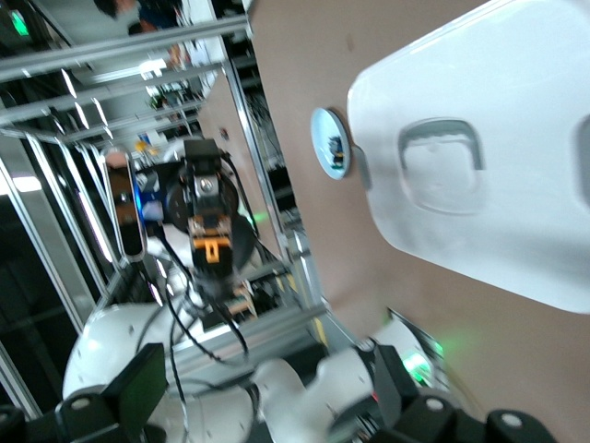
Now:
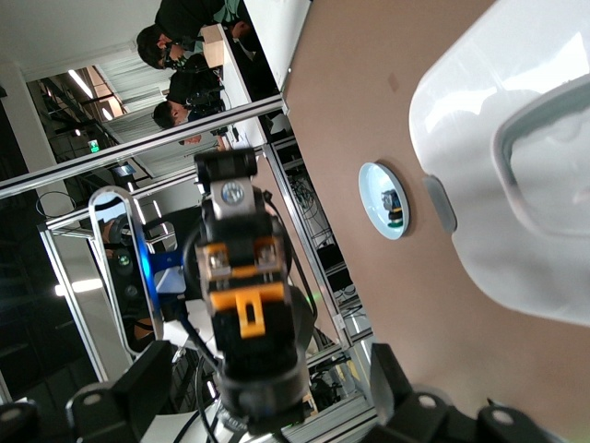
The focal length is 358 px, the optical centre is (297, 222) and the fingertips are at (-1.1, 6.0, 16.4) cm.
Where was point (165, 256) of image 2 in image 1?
[149, 193]
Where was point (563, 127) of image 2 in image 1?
[431, 143]
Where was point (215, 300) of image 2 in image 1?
[195, 243]
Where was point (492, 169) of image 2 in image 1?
[393, 156]
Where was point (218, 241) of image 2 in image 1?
[198, 214]
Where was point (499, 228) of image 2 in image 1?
[393, 195]
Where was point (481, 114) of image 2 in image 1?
[391, 117]
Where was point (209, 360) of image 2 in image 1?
[180, 268]
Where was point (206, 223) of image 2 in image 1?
[191, 200]
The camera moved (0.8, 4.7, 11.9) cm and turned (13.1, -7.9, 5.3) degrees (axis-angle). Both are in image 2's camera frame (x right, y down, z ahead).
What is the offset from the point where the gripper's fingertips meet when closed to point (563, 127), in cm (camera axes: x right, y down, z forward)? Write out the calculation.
In image 1: (431, 143)
Lens distortion: small
With the camera's turn undone = (431, 143) rotated by (-13.1, 7.9, -5.3) degrees = (481, 209)
Parallax in x = 481 - 563 = -82 px
Pixels from centre = 481 - 297 = 184 px
Depth = (focal length * move right - pixels from centre * move ahead) / parallax = (358 * 0.8 - 184 * 11.9) / (-82) = (286.4 - 2189.6) / (-82) = -1903.2 / (-82) = 23.2 cm
Right of the camera ≈ 17.5 cm
Down from the camera ≈ -6.2 cm
From the fingertips = (right, down, depth) - fingertips = (17.5, -6.2, 23.2) - (-1.1, 6.0, 16.4) = (18.6, -12.2, 6.8) cm
Would the fingertips close on that exact spot? no
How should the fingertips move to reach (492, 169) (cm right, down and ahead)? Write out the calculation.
In image 1: (393, 156)
Lens distortion: small
With the camera's turn undone = (393, 156) rotated by (-13.1, 7.9, -5.3) degrees = (443, 226)
Parallax in y = 226 - 169 = 57 px
Pixels from centre = 226 - 222 = 4 px
Depth = (focal length * move down - pixels from centre * move ahead) / parallax = (358 * 4.7 - 4 * 11.9) / 57 = (1682.6 - 47.6) / 57 = 1635 / 57 = 28.7 cm
Right of the camera ≈ 15.9 cm
Down from the camera ≈ -4.3 cm
From the fingertips = (right, down, depth) - fingertips = (15.9, -4.3, 28.7) - (-1.1, 6.0, 16.4) = (17.0, -10.3, 12.3) cm
Would the fingertips close on that exact spot? no
